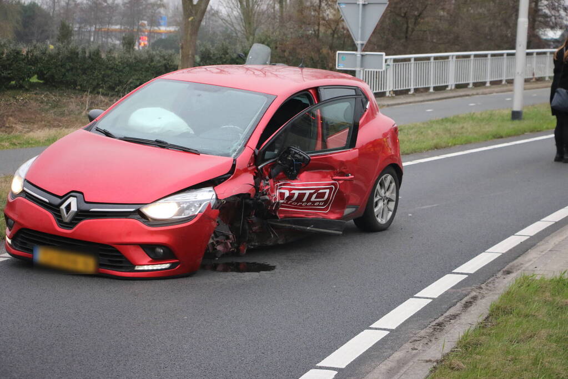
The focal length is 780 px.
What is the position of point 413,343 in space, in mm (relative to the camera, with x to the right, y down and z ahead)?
(795, 945, 4758)

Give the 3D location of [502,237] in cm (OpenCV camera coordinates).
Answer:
(221, 49, 787)

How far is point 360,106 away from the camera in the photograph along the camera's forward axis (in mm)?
7727

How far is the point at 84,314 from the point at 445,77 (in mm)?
26354

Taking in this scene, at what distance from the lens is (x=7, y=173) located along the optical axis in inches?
419

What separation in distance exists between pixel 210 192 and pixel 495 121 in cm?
1414

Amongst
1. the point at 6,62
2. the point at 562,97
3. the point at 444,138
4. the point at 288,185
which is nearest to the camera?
the point at 288,185

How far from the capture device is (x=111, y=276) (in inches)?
222

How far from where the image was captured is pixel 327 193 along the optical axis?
6.94 metres

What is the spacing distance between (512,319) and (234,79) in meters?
3.37

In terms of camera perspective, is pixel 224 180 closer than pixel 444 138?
Yes

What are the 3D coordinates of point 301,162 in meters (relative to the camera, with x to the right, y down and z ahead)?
(0.14, -0.22, 6.44)

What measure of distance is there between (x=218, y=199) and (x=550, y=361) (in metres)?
2.60

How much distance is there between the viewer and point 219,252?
609cm

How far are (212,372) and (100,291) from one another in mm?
1564

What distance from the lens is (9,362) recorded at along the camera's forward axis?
13.6 feet

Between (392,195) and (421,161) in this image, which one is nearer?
(392,195)

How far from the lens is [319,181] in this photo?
686 cm

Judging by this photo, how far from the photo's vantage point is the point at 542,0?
1463 inches

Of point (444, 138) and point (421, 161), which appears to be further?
point (444, 138)

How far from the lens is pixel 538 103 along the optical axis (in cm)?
2453

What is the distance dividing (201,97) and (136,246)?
188 centimetres

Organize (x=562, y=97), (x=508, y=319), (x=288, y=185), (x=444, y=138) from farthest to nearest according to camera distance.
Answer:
(x=444, y=138) → (x=562, y=97) → (x=288, y=185) → (x=508, y=319)
